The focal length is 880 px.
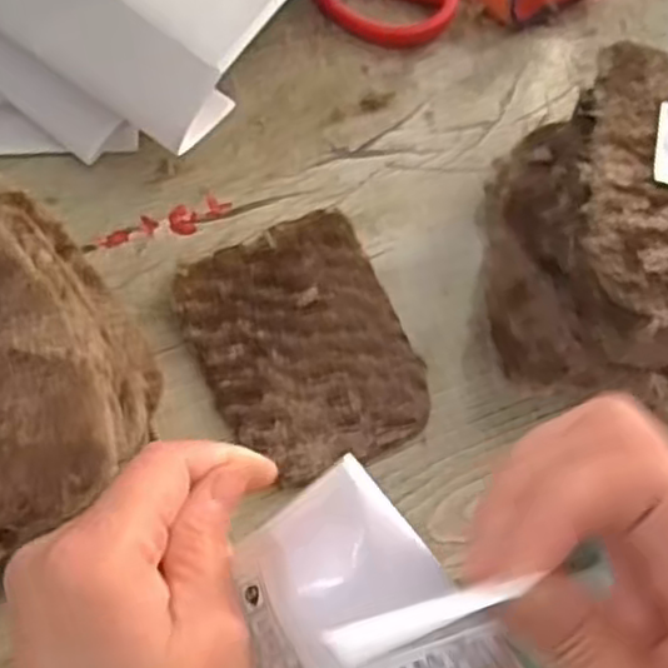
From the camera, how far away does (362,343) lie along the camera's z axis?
416 mm

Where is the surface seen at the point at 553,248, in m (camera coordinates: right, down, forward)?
(0.096, -0.036, 0.389)

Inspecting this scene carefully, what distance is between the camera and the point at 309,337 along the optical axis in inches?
16.47

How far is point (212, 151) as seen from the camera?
477 mm

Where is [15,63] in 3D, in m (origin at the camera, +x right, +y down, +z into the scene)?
(-0.160, -0.134, 0.463)

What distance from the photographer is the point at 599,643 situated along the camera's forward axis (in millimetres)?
192

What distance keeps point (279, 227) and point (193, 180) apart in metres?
0.06

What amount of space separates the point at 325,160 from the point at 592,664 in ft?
1.09

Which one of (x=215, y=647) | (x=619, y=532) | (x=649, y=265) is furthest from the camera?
(x=649, y=265)

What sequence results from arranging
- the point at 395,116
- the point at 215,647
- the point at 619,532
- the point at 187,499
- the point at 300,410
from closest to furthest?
the point at 619,532 < the point at 215,647 < the point at 187,499 < the point at 300,410 < the point at 395,116

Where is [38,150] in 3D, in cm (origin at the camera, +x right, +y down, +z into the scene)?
(-15.3, -9.3, 47.2)

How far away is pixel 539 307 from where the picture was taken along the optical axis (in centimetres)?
38.2

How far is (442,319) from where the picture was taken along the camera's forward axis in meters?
0.43

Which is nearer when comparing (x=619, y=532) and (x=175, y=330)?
(x=619, y=532)

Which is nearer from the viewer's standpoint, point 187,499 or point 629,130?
point 187,499

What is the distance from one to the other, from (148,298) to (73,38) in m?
0.13

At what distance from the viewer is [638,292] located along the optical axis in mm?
355

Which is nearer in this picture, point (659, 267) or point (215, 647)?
point (215, 647)

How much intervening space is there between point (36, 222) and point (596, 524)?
28.0cm

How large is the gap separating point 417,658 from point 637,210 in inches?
8.65

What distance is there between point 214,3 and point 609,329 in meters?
0.24

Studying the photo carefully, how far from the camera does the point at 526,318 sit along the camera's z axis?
38.2cm

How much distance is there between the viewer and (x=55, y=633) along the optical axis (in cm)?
21.8
